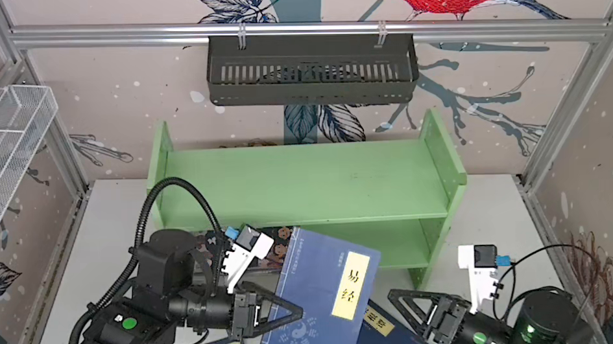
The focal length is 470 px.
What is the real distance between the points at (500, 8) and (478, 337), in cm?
69.0
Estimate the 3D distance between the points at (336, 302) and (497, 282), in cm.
21.1
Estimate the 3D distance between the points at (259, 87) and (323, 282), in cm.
58.3
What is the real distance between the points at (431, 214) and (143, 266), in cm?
48.6
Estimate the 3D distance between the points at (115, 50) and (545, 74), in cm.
93.2
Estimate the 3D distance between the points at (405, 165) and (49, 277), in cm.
84.1
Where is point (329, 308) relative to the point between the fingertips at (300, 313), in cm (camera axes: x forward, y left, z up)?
-0.2, -4.1, 0.7
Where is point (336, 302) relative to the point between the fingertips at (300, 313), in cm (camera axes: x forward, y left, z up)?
0.2, -5.1, 1.4
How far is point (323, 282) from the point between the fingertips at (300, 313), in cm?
5.5
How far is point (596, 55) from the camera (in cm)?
96.7
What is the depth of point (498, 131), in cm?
115.8
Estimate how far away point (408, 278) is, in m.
1.031
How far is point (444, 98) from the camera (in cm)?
109.0
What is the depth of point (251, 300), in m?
0.595
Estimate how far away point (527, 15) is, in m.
0.944
